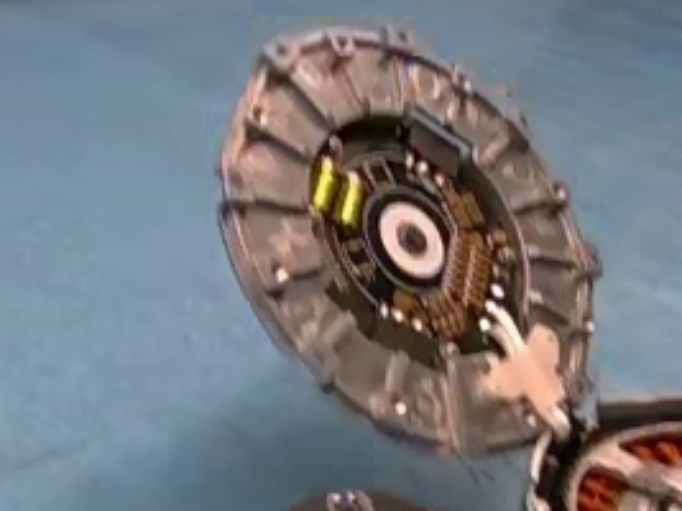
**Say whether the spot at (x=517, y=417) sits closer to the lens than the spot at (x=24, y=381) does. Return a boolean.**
True

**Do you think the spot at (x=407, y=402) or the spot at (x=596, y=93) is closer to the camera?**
The spot at (x=407, y=402)

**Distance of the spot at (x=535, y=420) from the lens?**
0.196 m

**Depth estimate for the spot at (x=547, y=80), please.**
0.544 m

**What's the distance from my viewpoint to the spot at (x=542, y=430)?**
0.196 m

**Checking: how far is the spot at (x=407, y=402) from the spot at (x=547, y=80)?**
0.392 m

